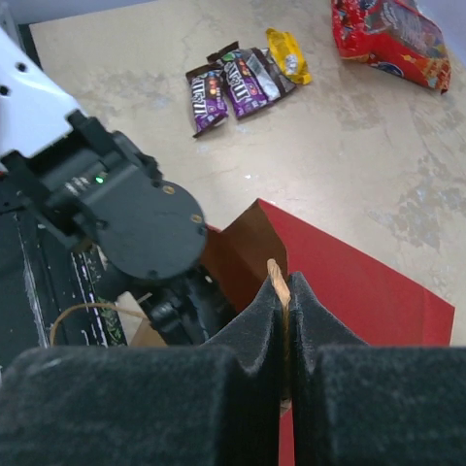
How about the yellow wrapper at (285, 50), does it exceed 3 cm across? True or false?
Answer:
true
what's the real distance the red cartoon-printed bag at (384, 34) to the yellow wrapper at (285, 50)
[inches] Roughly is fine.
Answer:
My estimate is 6 in.
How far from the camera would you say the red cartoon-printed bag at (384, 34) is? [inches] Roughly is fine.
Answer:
23 in or so.
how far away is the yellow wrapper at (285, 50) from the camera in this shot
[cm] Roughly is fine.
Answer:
I'd say 63 cm.
